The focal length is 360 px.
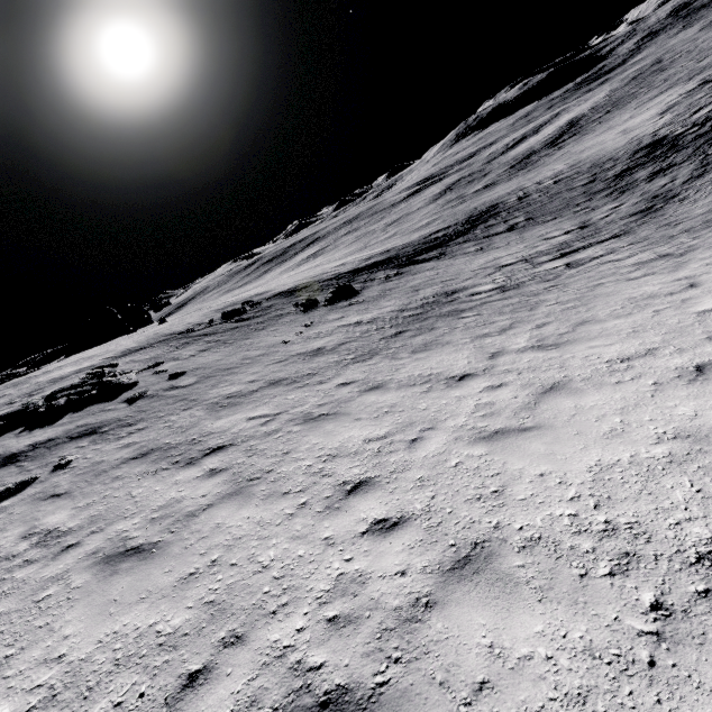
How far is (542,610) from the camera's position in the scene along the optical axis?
9.91 ft

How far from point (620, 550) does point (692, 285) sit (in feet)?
32.7

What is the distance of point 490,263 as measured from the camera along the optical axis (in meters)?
21.6

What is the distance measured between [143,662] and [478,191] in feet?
176

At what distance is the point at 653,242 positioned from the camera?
15.3 metres

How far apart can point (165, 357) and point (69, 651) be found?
689 inches

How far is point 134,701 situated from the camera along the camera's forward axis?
328 cm

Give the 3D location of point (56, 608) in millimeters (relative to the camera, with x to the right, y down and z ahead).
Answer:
(-3868, 3253, 4662)

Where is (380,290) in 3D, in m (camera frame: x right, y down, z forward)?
(1.58, -4.35, 23.71)

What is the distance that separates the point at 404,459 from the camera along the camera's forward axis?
232 inches

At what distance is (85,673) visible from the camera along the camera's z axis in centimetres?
367

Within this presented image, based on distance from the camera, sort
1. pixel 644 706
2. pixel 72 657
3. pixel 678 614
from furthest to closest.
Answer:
pixel 72 657 > pixel 678 614 > pixel 644 706

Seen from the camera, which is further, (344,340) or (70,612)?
(344,340)

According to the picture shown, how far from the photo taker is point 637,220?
18.7 m

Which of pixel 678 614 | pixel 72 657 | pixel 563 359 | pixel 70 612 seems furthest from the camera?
pixel 563 359

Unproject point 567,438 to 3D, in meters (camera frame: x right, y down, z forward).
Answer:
(3.04, 1.18, 5.16)

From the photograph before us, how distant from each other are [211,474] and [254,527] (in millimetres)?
2330

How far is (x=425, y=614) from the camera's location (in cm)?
328

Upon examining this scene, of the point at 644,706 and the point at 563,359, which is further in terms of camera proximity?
the point at 563,359

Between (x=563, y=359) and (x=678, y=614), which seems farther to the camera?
(x=563, y=359)

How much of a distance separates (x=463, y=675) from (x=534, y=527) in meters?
1.67

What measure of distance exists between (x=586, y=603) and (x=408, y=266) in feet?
86.9

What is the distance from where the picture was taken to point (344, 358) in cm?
1277
